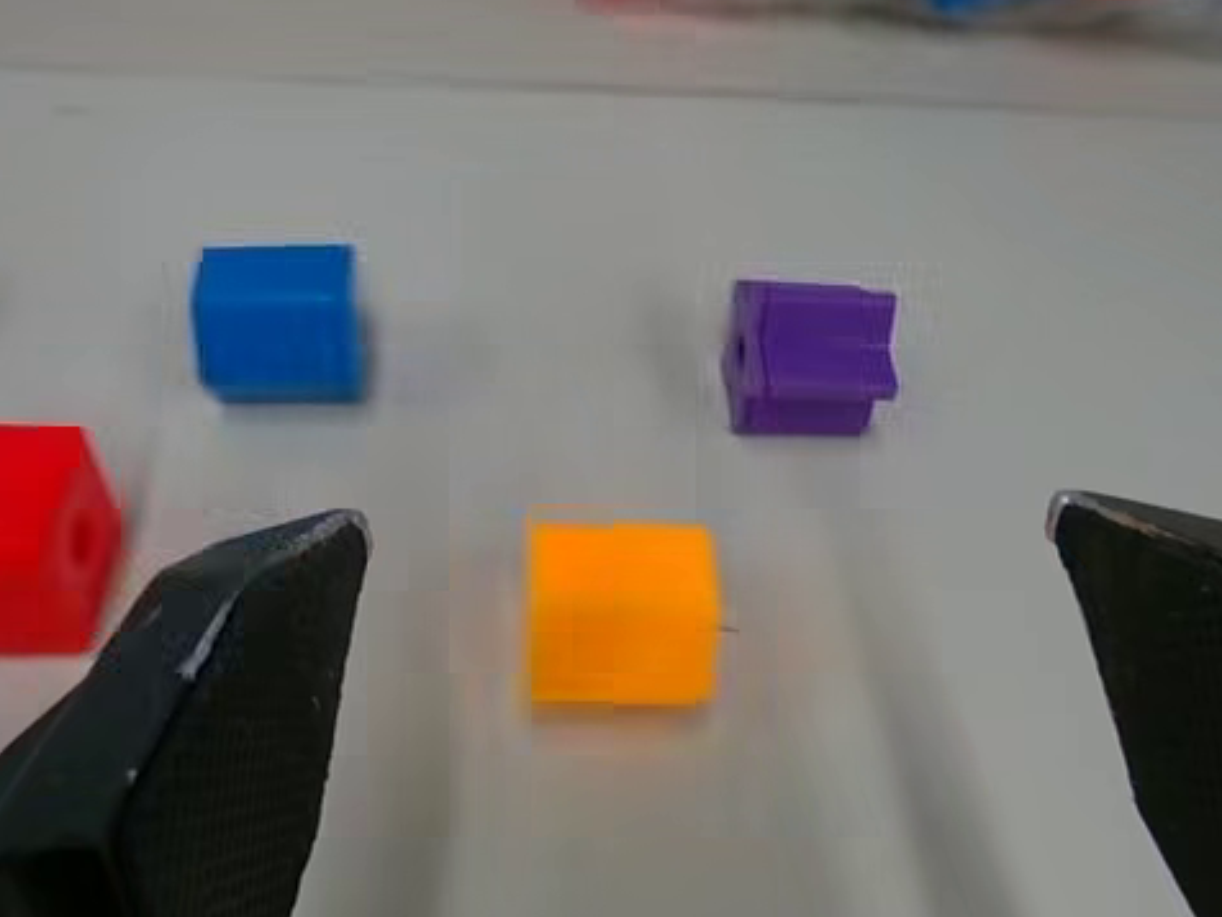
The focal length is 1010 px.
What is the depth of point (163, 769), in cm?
6.1
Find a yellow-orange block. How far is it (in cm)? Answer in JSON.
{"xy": [622, 610], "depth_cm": 16.0}
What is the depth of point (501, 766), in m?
0.174
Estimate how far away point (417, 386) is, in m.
0.235
